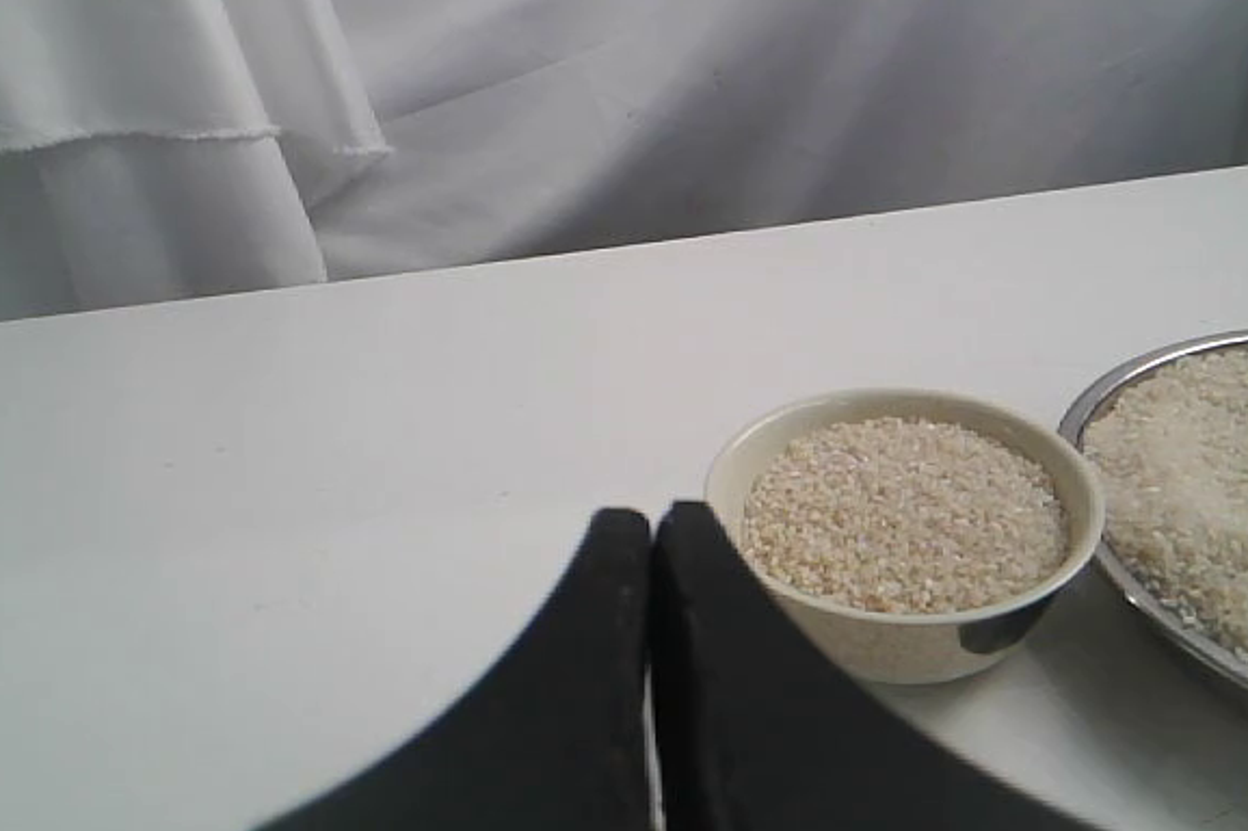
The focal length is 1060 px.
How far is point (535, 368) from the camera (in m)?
0.549
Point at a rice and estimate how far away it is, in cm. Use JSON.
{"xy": [896, 516], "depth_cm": 36.4}
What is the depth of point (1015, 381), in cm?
48.2
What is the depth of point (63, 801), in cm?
35.3
